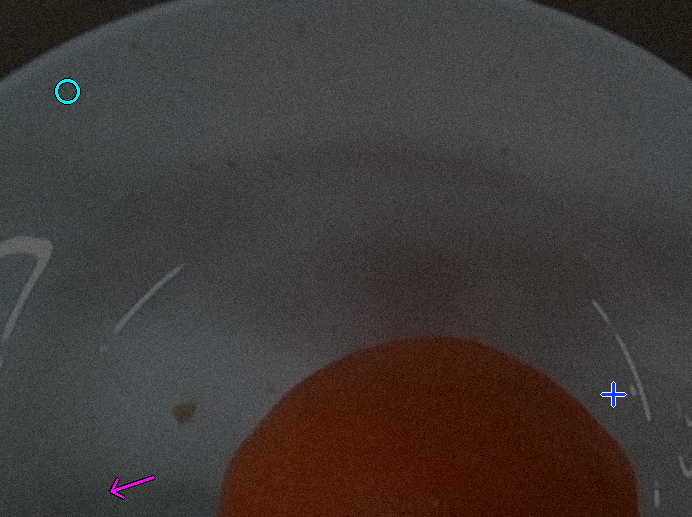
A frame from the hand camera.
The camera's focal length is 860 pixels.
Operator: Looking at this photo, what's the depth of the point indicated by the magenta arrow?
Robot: That's 20.8 centimeters.
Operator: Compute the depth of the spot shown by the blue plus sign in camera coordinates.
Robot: 19.5 centimeters or so.
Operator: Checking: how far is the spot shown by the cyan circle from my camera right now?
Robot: 15.9 centimeters from the camera.
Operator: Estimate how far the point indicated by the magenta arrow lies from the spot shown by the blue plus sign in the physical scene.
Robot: They're about 11.8 centimeters apart.
